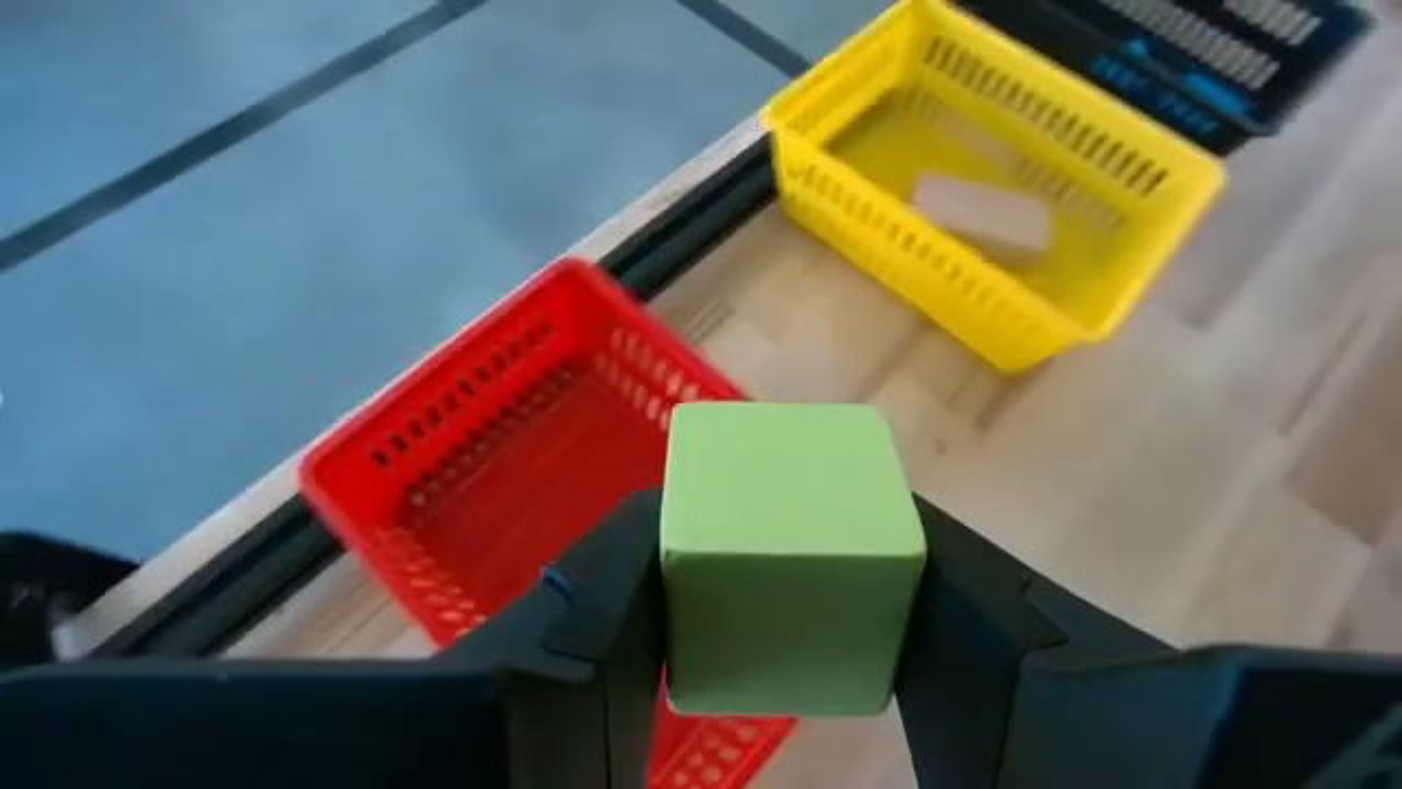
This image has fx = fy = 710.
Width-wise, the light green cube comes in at 30 mm.
